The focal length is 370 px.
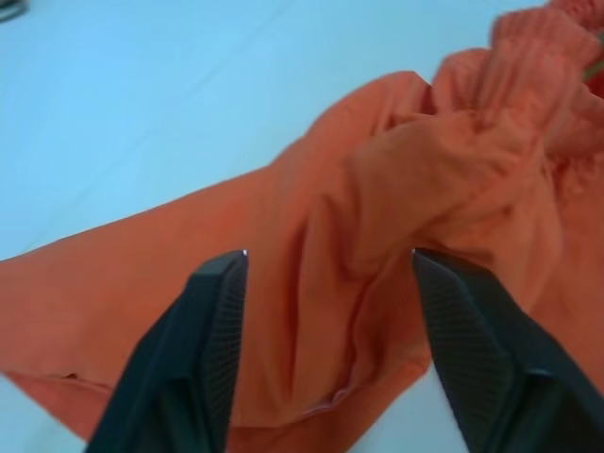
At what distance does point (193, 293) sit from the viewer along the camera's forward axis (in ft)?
0.244

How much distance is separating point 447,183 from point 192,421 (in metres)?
0.077

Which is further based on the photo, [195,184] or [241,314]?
[195,184]

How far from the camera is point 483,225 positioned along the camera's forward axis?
3.65 inches

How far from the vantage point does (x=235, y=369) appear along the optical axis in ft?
0.265

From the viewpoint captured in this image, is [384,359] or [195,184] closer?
[384,359]

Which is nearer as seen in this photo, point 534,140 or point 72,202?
point 534,140

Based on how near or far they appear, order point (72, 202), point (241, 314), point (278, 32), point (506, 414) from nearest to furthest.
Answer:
point (506, 414) < point (241, 314) < point (72, 202) < point (278, 32)

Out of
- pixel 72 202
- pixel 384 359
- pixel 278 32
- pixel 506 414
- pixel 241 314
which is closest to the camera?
pixel 506 414

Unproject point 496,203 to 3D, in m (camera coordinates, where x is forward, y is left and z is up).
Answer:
(0.092, -0.048, 0.006)

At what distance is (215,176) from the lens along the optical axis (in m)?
0.233

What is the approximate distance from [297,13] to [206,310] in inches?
14.36

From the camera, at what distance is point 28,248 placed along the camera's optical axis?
20.0 centimetres

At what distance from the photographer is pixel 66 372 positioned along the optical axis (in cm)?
16.0

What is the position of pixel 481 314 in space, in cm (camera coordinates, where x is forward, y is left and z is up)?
(6.6, -3.2, -1.6)

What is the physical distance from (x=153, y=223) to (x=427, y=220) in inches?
6.58

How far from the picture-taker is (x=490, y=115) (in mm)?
100

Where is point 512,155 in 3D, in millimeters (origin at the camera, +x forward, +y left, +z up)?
(94, -53, 19)

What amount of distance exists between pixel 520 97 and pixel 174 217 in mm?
180

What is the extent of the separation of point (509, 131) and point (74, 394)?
189mm

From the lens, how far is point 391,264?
0.103 meters

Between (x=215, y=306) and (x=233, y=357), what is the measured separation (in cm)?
1.6

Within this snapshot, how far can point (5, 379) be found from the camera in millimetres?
163
